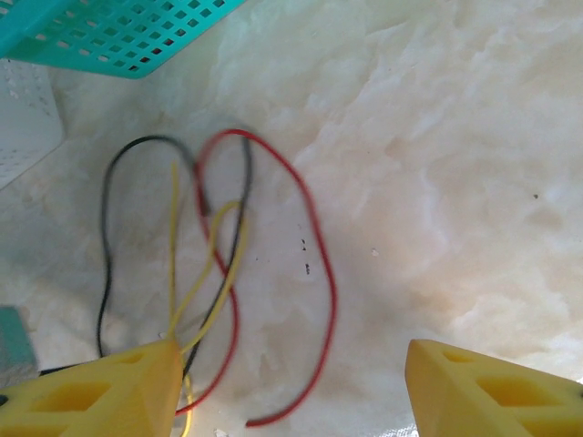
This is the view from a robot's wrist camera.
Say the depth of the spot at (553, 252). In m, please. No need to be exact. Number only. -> 0.16
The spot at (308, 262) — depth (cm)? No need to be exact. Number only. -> 21
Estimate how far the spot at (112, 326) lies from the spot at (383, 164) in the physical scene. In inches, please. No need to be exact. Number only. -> 9
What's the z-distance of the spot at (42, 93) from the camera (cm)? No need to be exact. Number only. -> 28
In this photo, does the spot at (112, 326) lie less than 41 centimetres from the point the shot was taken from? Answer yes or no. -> yes
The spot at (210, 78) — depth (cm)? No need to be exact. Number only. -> 24
